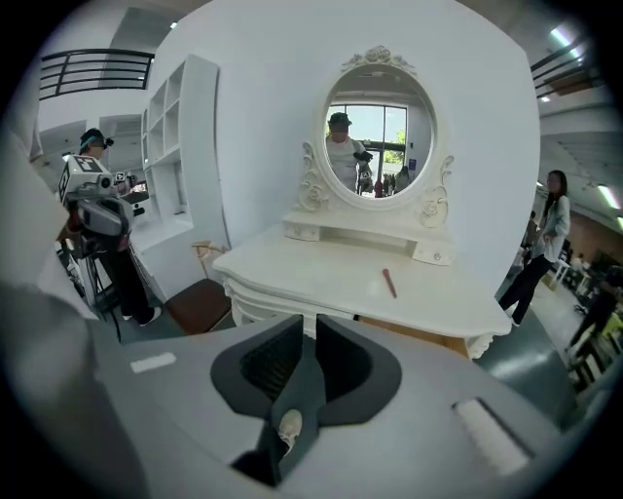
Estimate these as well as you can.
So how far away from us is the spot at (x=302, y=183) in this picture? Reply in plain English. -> The spot at (x=302, y=183) is at a depth of 25.0 in.
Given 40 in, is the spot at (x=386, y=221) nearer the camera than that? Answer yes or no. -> Yes.
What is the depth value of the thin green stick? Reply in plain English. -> This image doesn't seem to have a thin green stick in it.
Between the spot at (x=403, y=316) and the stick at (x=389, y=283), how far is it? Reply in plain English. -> Going straight from the stick at (x=389, y=283) to the spot at (x=403, y=316) covers 4.5 in.
